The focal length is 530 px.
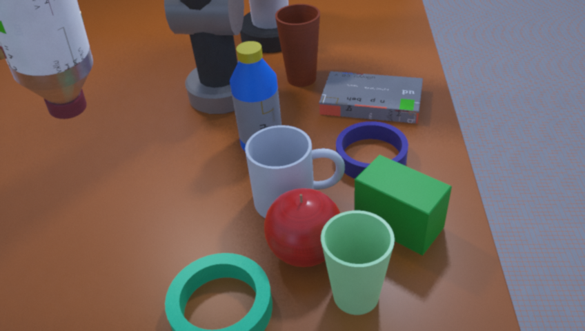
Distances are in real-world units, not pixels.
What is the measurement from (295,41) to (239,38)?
0.717ft

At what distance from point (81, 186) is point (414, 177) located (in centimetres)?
42.1

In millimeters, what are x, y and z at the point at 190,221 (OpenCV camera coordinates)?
(-122, 66, 630)

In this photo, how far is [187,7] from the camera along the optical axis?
26.95 inches

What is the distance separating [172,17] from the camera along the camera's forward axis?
0.695 metres

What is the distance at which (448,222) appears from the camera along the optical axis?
0.601 m

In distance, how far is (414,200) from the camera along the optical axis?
21.21 inches

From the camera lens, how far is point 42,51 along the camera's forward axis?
0.362 metres

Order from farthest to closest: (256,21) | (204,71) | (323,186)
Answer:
(256,21) > (204,71) > (323,186)

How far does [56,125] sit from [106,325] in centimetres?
37.9

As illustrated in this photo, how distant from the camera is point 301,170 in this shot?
575 millimetres

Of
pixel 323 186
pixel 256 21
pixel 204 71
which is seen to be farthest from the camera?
pixel 256 21

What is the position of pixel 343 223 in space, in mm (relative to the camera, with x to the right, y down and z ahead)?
(48, 56, 505)

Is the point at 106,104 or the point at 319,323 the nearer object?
the point at 319,323

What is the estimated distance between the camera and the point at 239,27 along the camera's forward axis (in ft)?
2.409

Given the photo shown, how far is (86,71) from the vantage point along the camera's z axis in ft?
1.305

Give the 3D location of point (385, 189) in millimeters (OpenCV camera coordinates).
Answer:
(97, 25, 553)

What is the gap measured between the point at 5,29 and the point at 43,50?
0.084ft

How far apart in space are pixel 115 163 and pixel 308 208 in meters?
0.320

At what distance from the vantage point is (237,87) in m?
0.646

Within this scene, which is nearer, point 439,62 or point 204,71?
point 204,71

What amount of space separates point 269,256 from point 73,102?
0.873ft

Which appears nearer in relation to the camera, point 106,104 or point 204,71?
point 204,71
